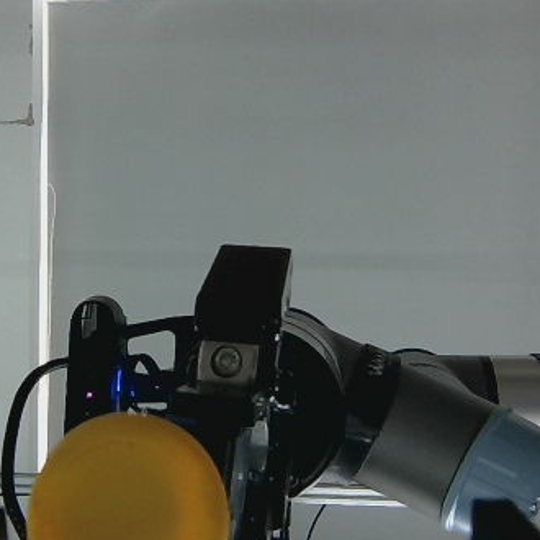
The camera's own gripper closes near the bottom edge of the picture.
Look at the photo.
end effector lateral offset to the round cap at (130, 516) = Left: 2.3 cm.
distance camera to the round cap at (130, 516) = 17.6 cm.
